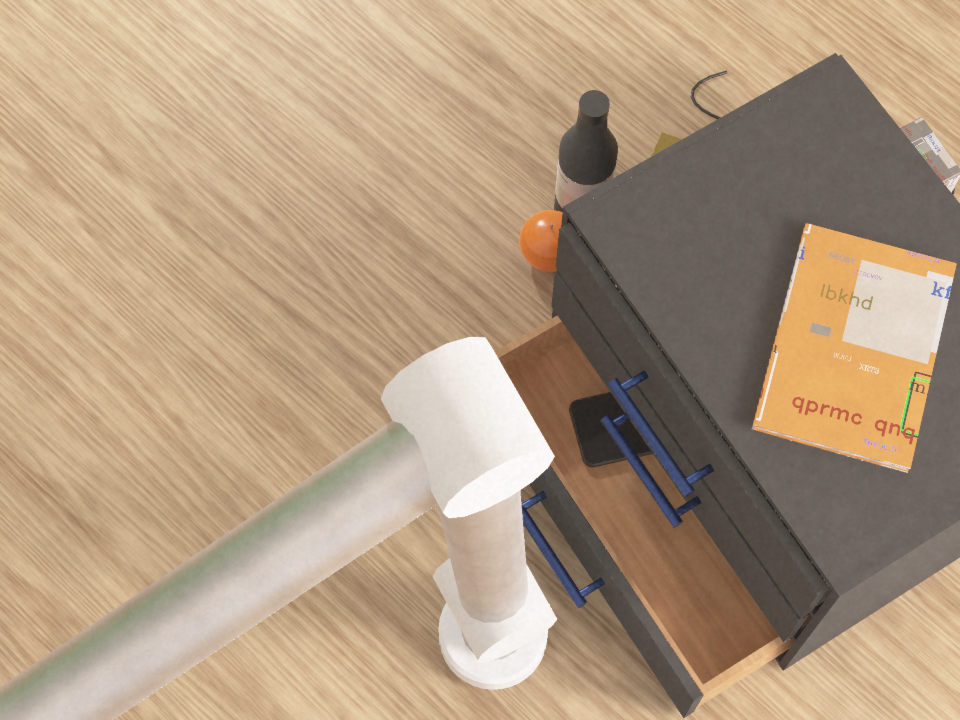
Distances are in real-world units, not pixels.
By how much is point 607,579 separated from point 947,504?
355 millimetres

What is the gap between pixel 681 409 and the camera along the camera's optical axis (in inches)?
63.69

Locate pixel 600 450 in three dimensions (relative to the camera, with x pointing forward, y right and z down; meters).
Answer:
(1.874, 0.124, 0.093)

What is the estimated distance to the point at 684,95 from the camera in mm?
2048

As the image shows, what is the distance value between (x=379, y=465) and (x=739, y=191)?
2.022 feet

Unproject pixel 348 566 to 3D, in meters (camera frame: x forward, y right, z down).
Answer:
(1.848, -0.133, 0.209)

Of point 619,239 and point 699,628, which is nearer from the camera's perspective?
point 619,239

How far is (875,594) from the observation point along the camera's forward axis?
1686 mm

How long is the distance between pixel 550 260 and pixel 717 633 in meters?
0.424

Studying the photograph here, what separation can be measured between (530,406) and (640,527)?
0.171 metres

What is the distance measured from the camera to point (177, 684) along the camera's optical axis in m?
1.804

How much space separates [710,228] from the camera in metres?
1.655

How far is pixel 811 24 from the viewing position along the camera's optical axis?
2082mm

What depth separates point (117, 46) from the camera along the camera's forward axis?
81.45 inches

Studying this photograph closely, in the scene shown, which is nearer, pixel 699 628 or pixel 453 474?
pixel 453 474

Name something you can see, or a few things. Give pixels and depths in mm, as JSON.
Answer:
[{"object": "book", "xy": [855, 348], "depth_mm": 1601}]

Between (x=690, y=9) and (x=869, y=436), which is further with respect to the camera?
(x=690, y=9)

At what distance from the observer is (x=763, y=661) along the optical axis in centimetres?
177.4
